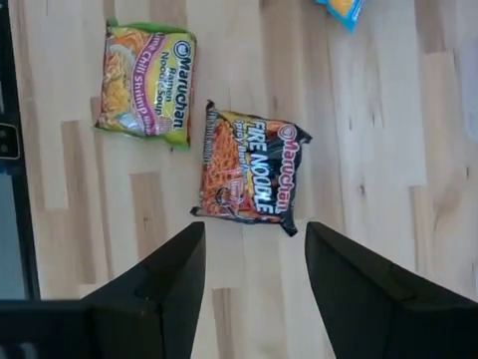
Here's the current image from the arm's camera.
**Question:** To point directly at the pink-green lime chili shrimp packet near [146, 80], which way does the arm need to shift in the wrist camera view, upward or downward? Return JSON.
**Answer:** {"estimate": "up"}

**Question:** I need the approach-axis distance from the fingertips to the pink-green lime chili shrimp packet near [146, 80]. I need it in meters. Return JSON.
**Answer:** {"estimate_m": 0.278}

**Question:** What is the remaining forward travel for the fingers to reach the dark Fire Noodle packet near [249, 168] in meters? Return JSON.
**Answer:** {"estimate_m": 0.228}

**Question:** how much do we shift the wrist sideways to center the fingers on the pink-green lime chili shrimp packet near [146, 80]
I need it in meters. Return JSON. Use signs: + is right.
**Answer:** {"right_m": -0.102}

